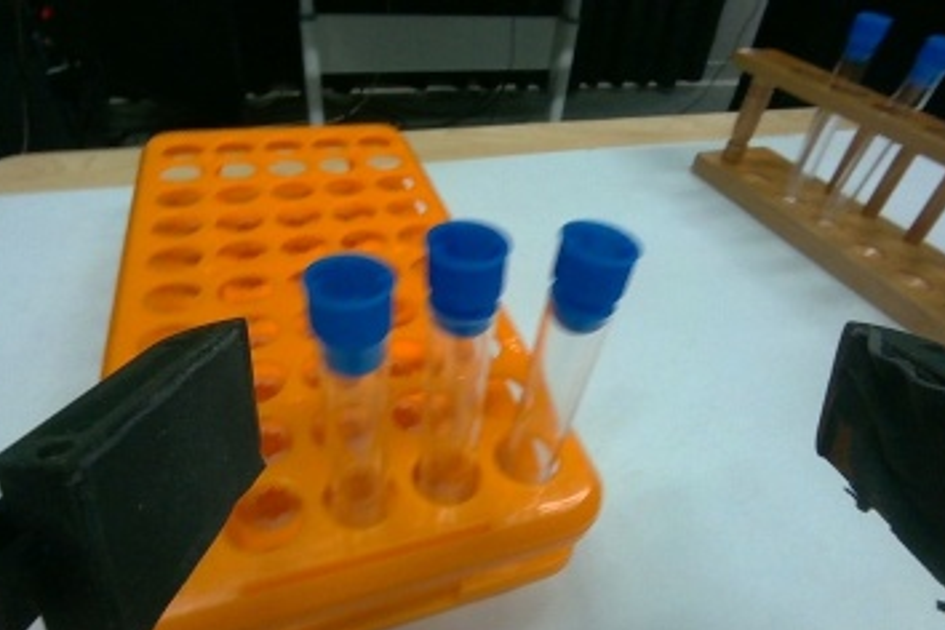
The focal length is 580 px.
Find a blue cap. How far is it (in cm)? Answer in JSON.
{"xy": [348, 281], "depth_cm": 10.4}
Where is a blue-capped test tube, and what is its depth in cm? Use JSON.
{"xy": [599, 252], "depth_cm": 11.7}
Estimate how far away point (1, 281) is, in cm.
25.9
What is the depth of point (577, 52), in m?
2.290
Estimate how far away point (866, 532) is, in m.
0.206
